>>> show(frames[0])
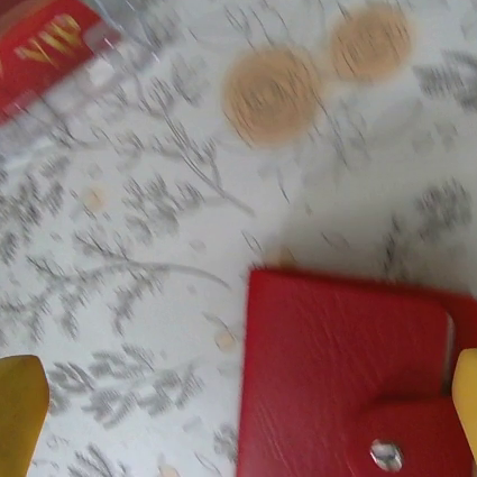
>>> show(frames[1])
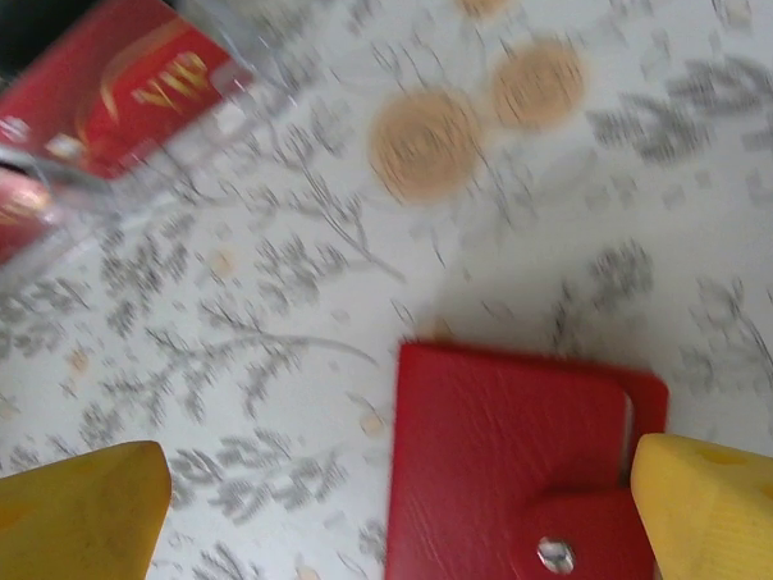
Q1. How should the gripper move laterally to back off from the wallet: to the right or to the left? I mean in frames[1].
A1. left

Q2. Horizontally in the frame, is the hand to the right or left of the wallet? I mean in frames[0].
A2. left

